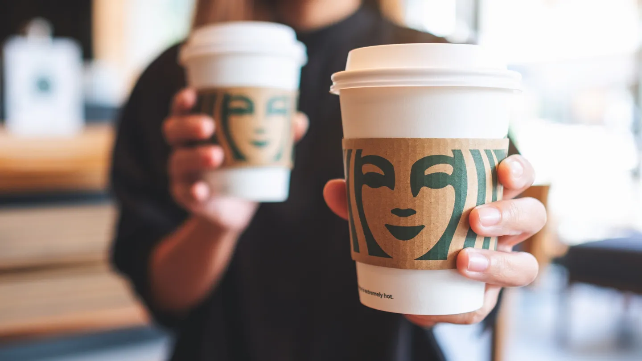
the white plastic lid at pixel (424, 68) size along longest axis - 88 mm
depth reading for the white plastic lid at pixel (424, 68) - 361 mm
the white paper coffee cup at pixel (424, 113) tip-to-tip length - 129 mm
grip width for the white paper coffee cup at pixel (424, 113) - 76 mm
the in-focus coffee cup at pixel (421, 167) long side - 129 mm
